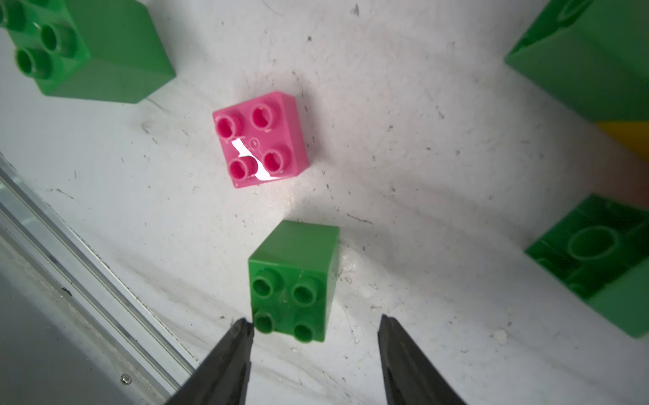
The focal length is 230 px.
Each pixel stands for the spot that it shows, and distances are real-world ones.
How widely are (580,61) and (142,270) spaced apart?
232 millimetres

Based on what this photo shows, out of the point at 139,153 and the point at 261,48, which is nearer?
the point at 261,48

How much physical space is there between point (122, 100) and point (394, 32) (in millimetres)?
131

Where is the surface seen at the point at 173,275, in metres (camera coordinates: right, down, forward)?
(-0.096, 0.046, 0.153)

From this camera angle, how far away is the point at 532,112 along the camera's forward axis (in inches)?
3.35

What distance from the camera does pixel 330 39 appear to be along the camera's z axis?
94 millimetres

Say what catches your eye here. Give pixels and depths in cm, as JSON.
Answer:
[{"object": "small pink studded plastic cube", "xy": [259, 140], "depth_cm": 9.2}, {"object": "small green studded plastic cube", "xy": [294, 267], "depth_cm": 8.6}]

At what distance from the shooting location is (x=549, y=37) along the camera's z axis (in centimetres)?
6.4

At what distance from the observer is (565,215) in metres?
0.092

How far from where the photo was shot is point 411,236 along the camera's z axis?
4.28 inches

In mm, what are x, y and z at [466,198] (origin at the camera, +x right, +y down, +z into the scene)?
(65, -1, 99)

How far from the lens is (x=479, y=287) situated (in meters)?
0.108

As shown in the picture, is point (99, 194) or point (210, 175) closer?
point (210, 175)

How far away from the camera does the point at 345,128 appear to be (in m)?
0.102

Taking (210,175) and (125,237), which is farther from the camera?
(125,237)

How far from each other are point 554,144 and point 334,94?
0.287ft

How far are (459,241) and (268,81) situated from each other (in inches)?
4.38

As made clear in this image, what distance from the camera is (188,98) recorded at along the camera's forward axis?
0.115 m
